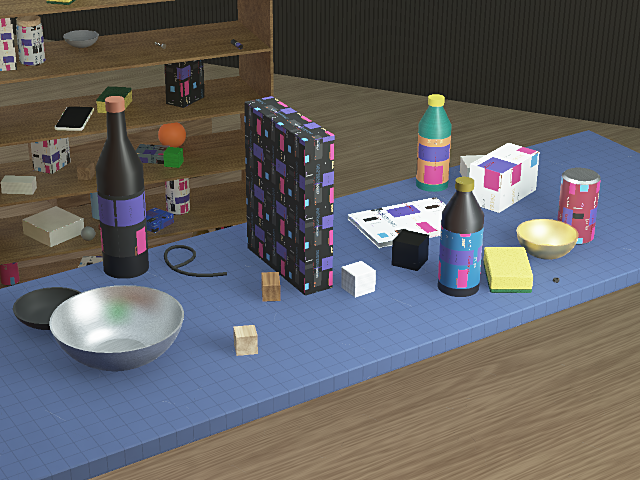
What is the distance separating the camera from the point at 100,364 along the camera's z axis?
1820 millimetres

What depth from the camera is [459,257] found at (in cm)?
204.4

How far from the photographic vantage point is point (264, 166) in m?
2.093

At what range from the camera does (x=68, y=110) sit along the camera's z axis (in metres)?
3.508

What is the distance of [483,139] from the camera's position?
4.711 meters

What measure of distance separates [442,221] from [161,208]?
1841mm

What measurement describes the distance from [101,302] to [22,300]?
139mm

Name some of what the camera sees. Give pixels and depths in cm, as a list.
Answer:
- bowl (41,305): 202.8 cm
- cube (358,279): 206.0 cm

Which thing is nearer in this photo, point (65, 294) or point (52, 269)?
point (65, 294)

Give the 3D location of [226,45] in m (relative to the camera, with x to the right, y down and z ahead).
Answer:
(-0.255, -0.531, 3.510)

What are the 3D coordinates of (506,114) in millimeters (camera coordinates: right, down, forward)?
(717, -482, 4936)

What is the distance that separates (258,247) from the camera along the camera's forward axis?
218.5 cm

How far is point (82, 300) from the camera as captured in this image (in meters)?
1.949

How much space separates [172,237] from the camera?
398.4 cm

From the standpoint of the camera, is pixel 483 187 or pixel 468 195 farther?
pixel 483 187

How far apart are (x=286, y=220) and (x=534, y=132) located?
9.380 feet

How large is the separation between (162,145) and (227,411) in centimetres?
198.7

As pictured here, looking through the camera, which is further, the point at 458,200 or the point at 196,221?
the point at 196,221
